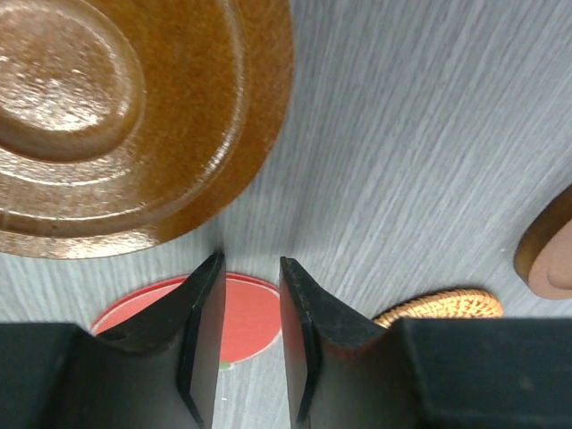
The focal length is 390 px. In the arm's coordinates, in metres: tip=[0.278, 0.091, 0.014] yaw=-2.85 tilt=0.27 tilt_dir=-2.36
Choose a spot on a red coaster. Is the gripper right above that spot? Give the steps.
Red coaster: at (249, 315)
Spot straight below the gripper: (247, 257)
Offset right in the picture ≈ 0.000 m
Offset up in the picture ≈ -0.039 m
Picture right, in the arm's axes = (cos(yaw), sin(yaw)) = (cos(-2.85), sin(-2.85)) = (-0.958, -0.287)
Picture up, in the arm's axes = (-sin(yaw), cos(yaw)) = (0.287, -0.958)
Move = offset right × picture right + offset up × picture up = 0.000 × (-0.958, -0.287) + (-0.039) × (0.287, -0.958) = (-0.011, 0.037) m
Goal = tip + move = (0.278, 0.091) + (-0.011, 0.037) = (0.267, 0.128) m
Length of the move = √((-0.011)² + 0.037²) = 0.039 m
Lined up (within 0.02 m)? 0.039 ≥ 0.02, so no
